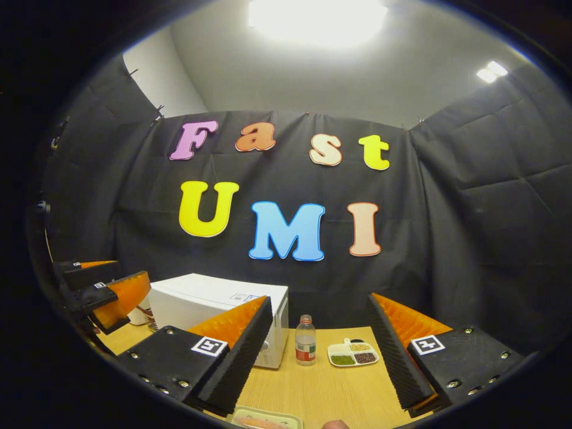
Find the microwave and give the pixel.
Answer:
(216, 306)

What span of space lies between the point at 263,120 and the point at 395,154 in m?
0.86

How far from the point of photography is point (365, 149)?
3.219 ft

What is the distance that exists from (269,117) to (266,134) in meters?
0.18

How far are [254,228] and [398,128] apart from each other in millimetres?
1140

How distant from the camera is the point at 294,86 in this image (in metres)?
2.03

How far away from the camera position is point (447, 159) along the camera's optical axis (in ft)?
2.05

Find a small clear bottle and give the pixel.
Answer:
(305, 341)

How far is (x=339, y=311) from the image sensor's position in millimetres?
774

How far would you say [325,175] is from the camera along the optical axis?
0.96 m

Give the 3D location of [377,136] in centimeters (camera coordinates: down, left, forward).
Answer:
(-56.5, -54.7, 99.9)

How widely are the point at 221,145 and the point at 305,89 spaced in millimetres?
1867

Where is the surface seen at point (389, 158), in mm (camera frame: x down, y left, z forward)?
(-377, -589, 946)

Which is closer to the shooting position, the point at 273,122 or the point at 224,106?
the point at 273,122

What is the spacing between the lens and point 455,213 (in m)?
0.58

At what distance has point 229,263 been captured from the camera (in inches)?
34.58

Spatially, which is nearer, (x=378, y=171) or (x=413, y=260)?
(x=413, y=260)

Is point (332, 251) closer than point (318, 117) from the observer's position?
Yes

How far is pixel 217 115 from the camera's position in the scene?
3.663 feet
